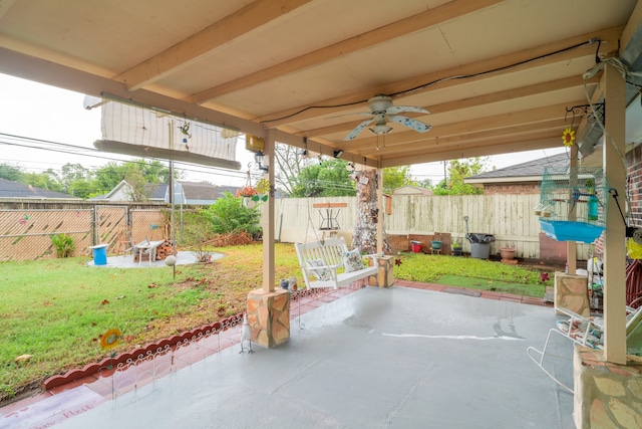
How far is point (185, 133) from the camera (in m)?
2.955
